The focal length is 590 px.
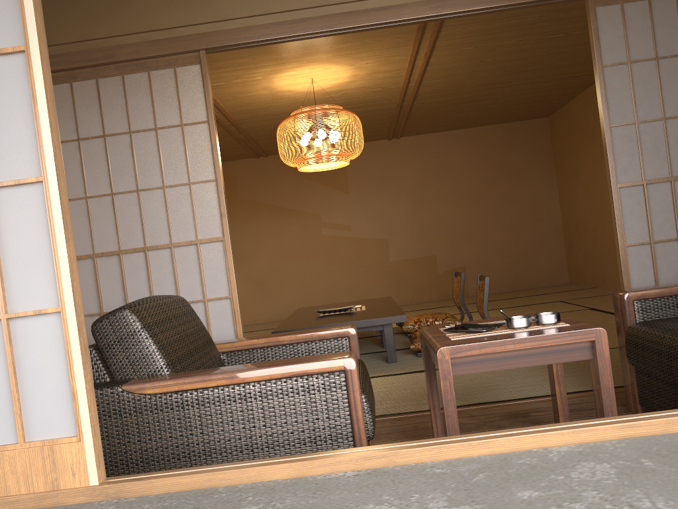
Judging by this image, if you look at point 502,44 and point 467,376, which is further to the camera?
point 502,44

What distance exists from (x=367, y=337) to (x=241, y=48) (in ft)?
11.7

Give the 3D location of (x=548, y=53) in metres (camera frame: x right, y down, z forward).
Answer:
(1.99, -2.02, 5.59)

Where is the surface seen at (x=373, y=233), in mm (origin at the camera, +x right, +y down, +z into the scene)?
(513, -490, 8831)

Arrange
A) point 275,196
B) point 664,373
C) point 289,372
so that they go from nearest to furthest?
point 289,372, point 664,373, point 275,196

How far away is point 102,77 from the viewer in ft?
9.67

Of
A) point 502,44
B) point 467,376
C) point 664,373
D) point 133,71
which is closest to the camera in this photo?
point 664,373

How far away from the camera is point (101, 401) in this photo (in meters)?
1.78

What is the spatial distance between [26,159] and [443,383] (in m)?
2.34

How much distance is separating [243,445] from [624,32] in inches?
103

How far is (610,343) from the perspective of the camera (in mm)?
4040

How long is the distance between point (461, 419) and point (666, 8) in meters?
2.83

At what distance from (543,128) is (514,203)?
3.91 feet

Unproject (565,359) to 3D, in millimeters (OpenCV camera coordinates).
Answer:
(725, 299, 1882)

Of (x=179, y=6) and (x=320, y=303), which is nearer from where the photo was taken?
(x=179, y=6)

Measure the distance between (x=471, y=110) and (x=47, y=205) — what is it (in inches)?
275

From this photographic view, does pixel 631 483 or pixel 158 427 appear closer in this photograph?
pixel 631 483

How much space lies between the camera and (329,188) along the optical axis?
348 inches

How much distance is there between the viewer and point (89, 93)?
3639 mm

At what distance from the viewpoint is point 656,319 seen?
7.90ft

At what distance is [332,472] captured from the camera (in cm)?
125

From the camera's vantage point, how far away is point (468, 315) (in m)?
5.52

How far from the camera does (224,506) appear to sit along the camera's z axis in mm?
1145
